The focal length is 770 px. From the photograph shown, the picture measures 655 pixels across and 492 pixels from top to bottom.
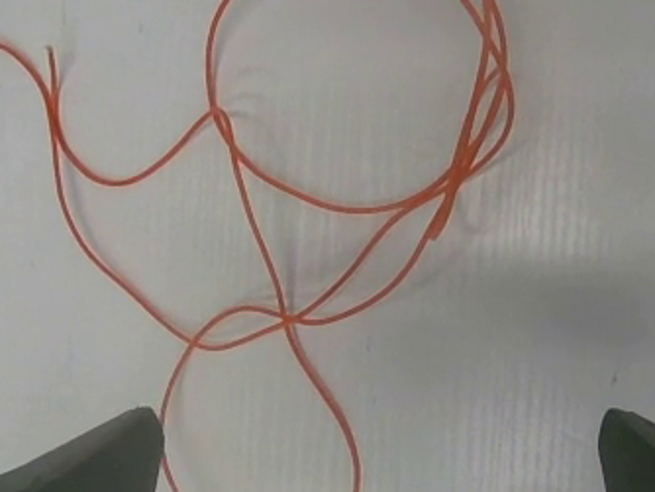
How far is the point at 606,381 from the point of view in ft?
0.792

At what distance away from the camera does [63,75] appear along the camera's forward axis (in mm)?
307

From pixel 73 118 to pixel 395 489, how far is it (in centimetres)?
18.6

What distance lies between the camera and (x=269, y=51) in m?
0.277

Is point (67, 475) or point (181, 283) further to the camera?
point (181, 283)

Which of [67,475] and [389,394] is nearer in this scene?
[67,475]

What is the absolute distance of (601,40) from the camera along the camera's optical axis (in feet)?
0.785

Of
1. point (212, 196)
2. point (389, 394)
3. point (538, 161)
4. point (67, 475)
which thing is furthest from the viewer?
point (212, 196)

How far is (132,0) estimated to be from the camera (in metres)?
0.296

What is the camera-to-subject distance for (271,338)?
0.282 m

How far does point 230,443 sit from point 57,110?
14.4 centimetres

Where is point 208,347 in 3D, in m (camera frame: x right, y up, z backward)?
(-0.044, -0.038, -0.289)

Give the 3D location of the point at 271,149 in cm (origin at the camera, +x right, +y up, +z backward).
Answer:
(-1.9, 3.4, -27.9)

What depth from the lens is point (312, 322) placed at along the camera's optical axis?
0.849 ft

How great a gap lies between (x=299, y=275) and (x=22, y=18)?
0.486 feet

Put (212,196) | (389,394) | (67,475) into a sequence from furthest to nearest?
(212,196) → (389,394) → (67,475)

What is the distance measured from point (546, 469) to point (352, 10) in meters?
0.168

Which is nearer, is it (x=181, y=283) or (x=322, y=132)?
(x=322, y=132)

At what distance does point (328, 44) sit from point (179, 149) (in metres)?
0.067

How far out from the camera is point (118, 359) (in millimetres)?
306

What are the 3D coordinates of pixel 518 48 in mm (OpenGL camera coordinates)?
(61, 63, -248)

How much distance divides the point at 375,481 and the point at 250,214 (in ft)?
0.350

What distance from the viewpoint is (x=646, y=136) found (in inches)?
9.26
